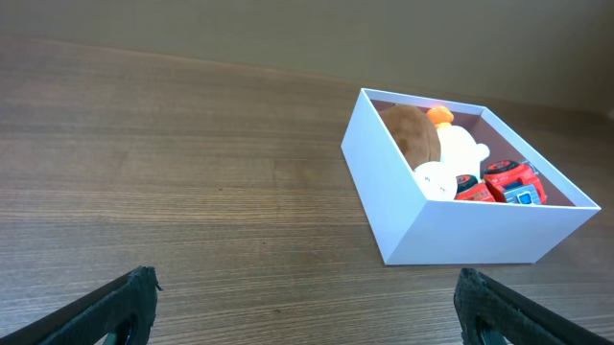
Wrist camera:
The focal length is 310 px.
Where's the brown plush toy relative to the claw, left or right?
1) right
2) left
1
